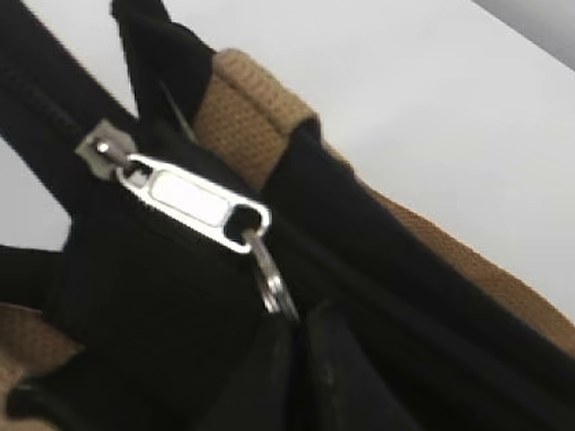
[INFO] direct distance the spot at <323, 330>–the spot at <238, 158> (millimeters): 83
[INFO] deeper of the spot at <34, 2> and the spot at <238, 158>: spot at <34, 2>
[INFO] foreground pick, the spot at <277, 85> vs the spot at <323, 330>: spot at <323, 330>
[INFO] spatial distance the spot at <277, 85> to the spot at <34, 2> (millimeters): 345
